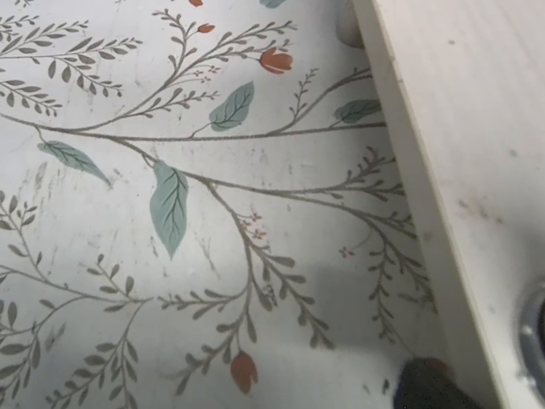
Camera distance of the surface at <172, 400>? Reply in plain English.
The depth is 14.7 centimetres.
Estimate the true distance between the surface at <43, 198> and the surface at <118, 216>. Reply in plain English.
3.4 centimetres
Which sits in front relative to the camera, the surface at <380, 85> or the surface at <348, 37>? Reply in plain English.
The surface at <380, 85> is closer.
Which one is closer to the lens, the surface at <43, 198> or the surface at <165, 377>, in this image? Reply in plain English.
The surface at <165, 377>, by the look of it.
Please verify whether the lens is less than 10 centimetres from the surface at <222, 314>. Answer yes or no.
No.
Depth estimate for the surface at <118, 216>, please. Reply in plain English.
Roughly 17.3 centimetres from the viewpoint.
